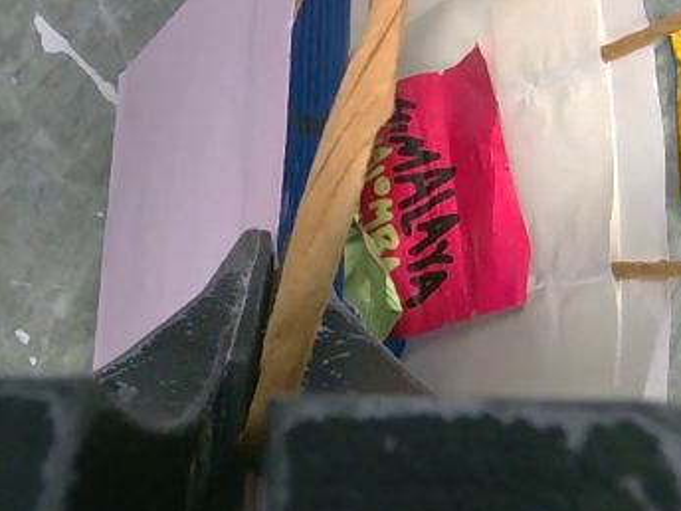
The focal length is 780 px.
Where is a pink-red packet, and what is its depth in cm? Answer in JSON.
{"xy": [440, 210], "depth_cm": 22.7}
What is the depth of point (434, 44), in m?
0.24
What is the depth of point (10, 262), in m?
0.33
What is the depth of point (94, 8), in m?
0.37
